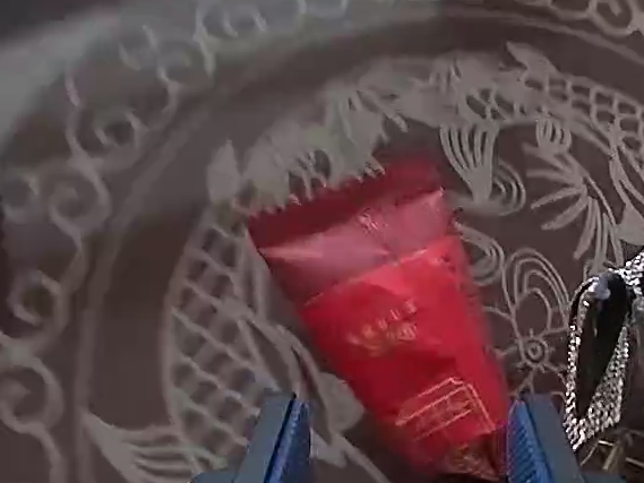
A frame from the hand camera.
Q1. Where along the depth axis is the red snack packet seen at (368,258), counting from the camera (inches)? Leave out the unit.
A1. 5.4

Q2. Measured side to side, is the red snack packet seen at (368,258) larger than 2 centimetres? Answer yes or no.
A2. yes

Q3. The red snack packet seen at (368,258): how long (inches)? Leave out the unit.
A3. 2.4

